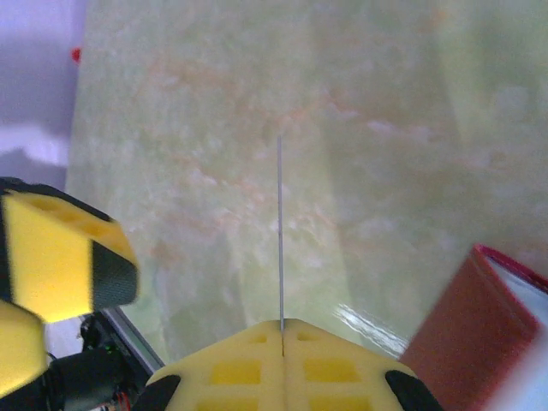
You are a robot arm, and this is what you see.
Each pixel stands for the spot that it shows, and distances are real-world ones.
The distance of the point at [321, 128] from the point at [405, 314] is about 117 mm.
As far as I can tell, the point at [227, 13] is 273 mm from the camera.
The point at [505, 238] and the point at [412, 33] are 110 mm apart.
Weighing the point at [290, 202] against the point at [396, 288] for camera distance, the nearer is the point at [396, 288].
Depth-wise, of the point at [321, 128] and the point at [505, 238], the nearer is the point at [505, 238].
